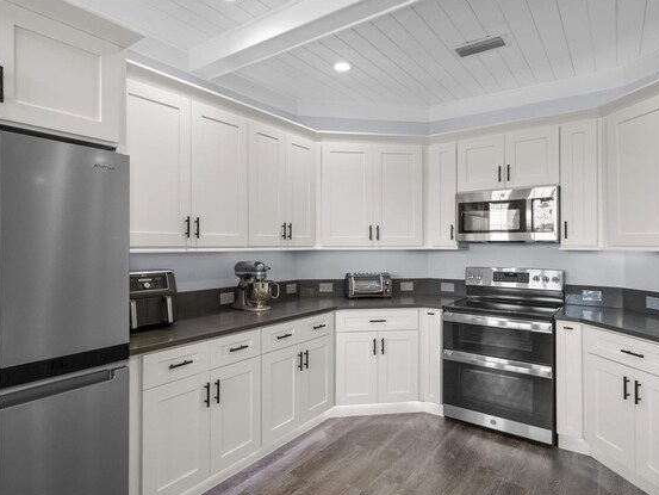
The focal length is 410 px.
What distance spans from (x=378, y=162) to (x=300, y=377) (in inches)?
78.5

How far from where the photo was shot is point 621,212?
2824mm

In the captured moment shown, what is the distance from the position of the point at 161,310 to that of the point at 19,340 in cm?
91

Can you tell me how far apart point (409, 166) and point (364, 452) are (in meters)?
2.43

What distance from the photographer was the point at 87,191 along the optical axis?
1.71 m

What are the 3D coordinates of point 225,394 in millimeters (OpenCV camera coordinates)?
(-614, 868, 2425)

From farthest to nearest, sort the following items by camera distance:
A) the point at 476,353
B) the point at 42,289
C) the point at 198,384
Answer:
the point at 476,353, the point at 198,384, the point at 42,289

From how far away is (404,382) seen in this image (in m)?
3.46

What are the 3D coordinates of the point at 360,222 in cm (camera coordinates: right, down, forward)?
(28, -23, 372)

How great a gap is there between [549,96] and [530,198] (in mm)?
958

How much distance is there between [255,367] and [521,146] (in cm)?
270

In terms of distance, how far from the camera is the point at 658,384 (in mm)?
2258

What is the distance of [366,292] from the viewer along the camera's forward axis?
3695mm

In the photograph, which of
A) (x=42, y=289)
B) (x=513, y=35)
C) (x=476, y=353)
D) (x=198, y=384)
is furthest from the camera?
(x=476, y=353)

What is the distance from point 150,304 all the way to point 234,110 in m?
1.43

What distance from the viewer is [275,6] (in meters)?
2.32

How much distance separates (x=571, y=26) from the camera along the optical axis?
2.58m

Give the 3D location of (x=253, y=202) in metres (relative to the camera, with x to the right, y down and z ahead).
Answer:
(-0.56, -0.33, 3.00)

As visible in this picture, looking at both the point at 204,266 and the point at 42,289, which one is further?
the point at 204,266

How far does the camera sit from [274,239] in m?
3.20

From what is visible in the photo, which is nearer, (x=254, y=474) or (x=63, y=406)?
(x=63, y=406)

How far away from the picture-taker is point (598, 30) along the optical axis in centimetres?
262
